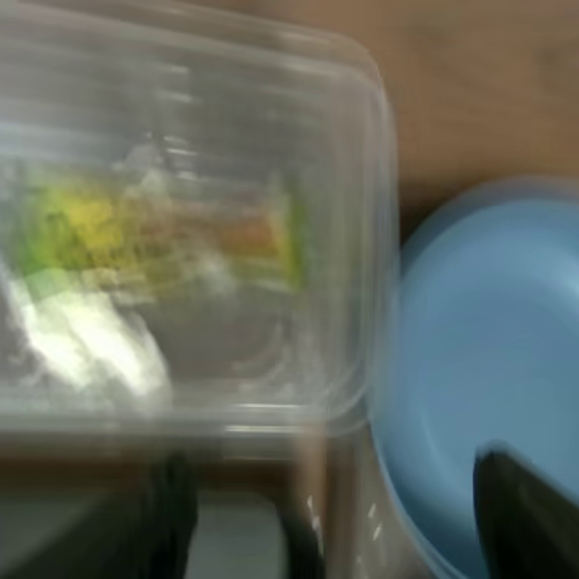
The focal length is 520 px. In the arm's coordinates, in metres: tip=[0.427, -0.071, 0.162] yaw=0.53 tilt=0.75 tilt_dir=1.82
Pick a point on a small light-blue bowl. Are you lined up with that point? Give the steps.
Small light-blue bowl: at (568, 362)
Spot straight below the gripper: (239, 445)
Error right in the picture ≈ 0.185 m
Error up in the picture ≈ 0.045 m
Picture right, in the arm's axes = (cos(yaw), sin(yaw)) = (cos(0.53), sin(0.53)) = (0.863, 0.506)
Picture up, in the arm's axes = (-sin(yaw), cos(yaw)) = (-0.506, 0.863)
Move = error right × picture right + error up × picture up = 0.185 × (0.863, 0.506) + 0.045 × (-0.506, 0.863) = (0.137, 0.132) m
New position = tip + move = (0.427, -0.071) + (0.137, 0.132) = (0.564, 0.061) m
Distance to move = √(0.137² + 0.132²) = 0.190 m
Lined up (within 0.02 m)? 0.190 ≥ 0.02, so no
